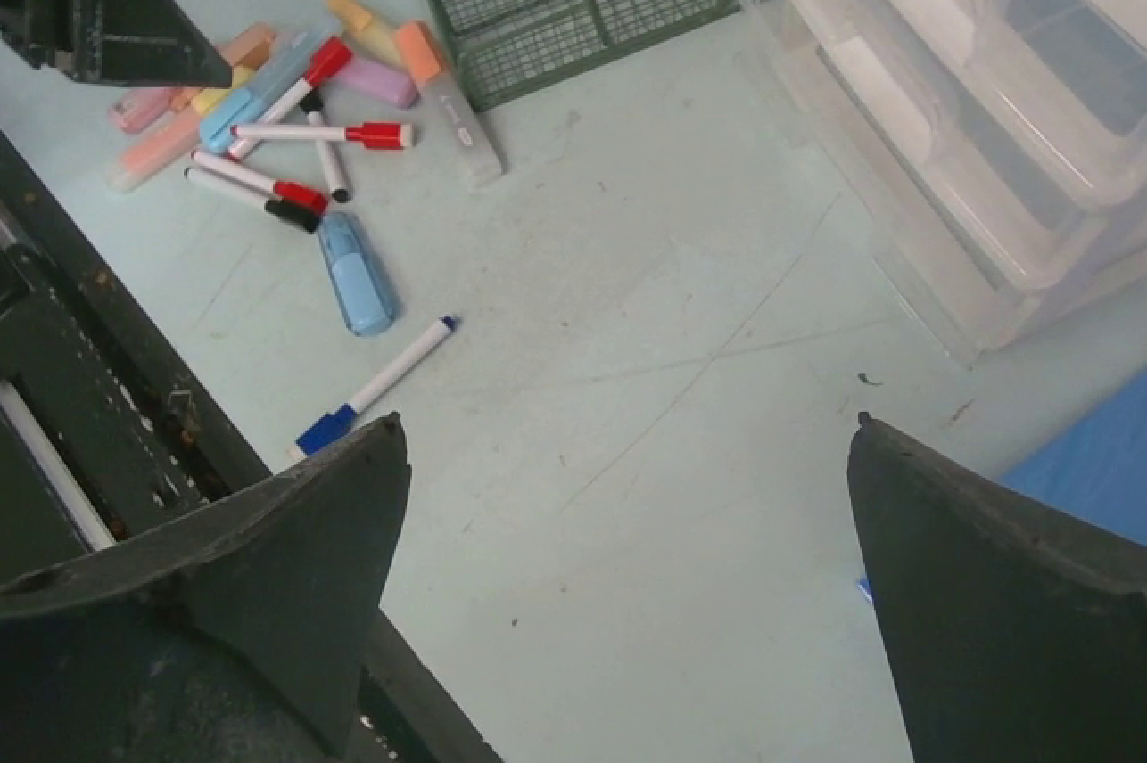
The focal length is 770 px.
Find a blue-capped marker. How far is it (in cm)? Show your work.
Position in the image: (379, 382)
Endpoints: (293, 459), (458, 322)
Apparent size = sqrt((458 - 293)^2 + (459 - 322)^2) = 214 px
Real size ≈ 11.3 cm
Depth = focal length * real size / apparent size = 770 * 11.3 / 214 = 40.7 cm
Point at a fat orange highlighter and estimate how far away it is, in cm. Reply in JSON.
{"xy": [414, 41], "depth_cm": 47.2}
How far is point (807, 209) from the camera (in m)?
0.43
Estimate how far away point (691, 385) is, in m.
0.40
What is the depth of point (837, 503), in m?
0.37
